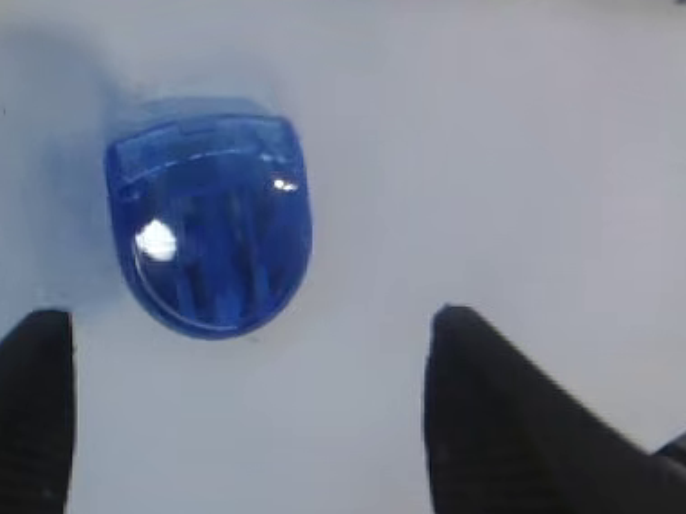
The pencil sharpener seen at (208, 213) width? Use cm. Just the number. 3.6
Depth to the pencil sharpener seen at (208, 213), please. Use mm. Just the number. 160
